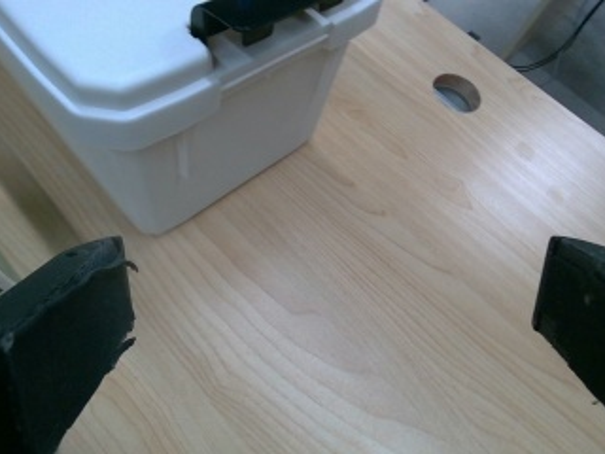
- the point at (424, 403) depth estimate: 0.258 meters
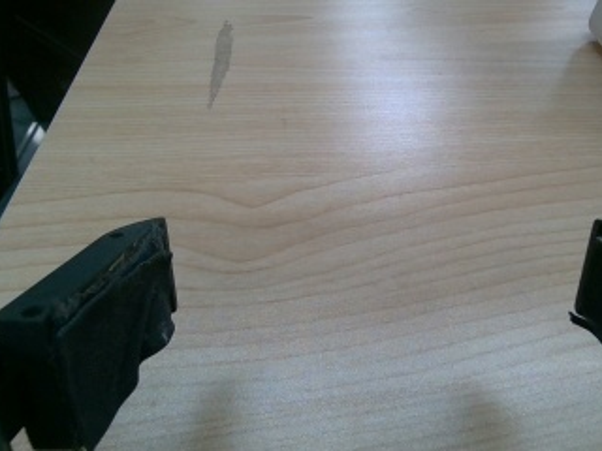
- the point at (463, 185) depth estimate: 0.162 meters
